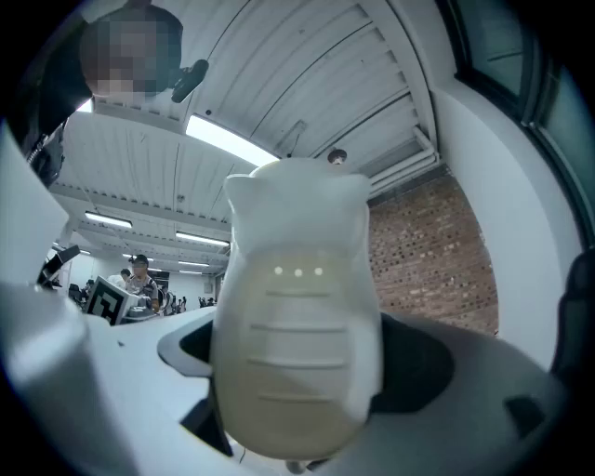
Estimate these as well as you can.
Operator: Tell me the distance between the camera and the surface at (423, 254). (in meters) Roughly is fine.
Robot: 1.4 m
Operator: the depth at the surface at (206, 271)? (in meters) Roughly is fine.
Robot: 5.0 m
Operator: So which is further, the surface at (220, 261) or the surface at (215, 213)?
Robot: The surface at (220, 261)
